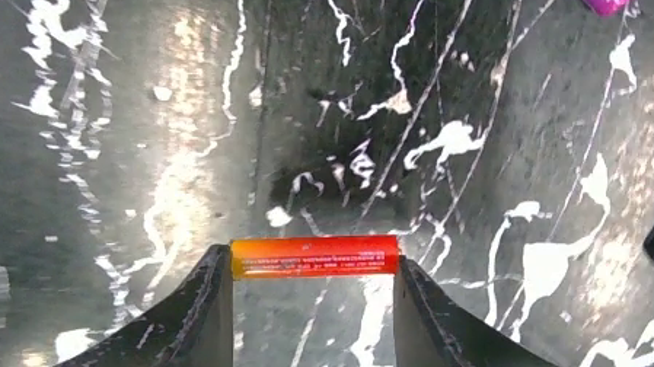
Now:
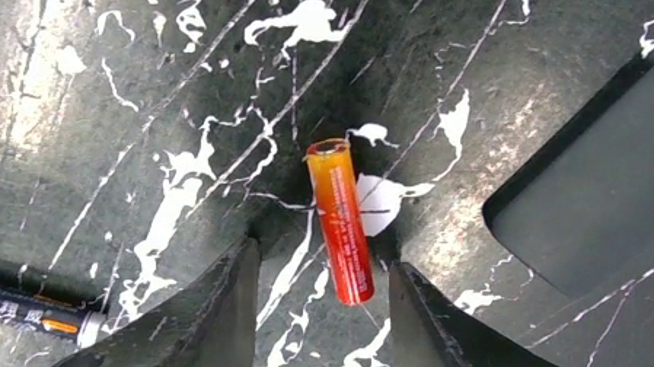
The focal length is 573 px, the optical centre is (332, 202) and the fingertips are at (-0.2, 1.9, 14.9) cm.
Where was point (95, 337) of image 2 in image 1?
out of view
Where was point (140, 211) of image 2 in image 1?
[351, 317]
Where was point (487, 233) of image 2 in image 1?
out of view
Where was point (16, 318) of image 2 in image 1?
out of view
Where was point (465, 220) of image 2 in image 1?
[630, 261]
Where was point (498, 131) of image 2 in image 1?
[638, 181]
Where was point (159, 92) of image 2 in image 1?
[349, 222]
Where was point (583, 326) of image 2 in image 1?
out of view
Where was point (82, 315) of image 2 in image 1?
out of view
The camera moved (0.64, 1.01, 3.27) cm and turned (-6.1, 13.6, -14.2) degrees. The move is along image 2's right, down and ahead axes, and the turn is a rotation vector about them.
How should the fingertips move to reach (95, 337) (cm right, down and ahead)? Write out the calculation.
Match in image 1: out of view, so can't triangulate
Estimated depth ≈ 15.5 cm
Right of the camera = (x - centre x) · depth / focal length = (95 - 332) · 15.5 / 573 = -6.4 cm
Down from the camera = (y - centre y) · depth / focal length = (337 - 202) · 15.5 / 573 = 3.7 cm
Offset = (right, down, depth) - fingertips = (-6.4, 3.7, 15.5) - (-0.2, 1.9, 14.9) = (-6.2, 1.8, 0.6) cm
Between the fingers? no
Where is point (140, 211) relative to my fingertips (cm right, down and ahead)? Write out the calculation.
Match in image 1: (351, 317)
Lens distortion: small
With the camera's turn undone = (351, 317) rotated by (6.1, -13.6, 14.2) degrees = (194, 241)
Disparity in x = 194 - 140 = 54 px
Pixels from centre = 194 - 332 = -138 px
Depth = (focal length · move right - pixels from centre · move ahead) / disparity = (573 · 0.64 - (-138) · 3.27) / 54 = (366.72 - (-451.26)) / 54 = 817.98 / 54 = 15.1 cm
Right of the camera = (x - centre x) · depth / focal length = (140 - 332) · 15.1 / 573 = -5.1 cm
Down from the camera = (y - centre y) · depth / focal length = (211 - 202) · 15.1 / 573 = 0.2 cm
Offset = (right, down, depth) - fingertips = (-5.1, 0.2, 15.1) - (-0.2, 1.9, 14.9) = (-4.9, -1.7, 0.2) cm
Between the fingers? maybe
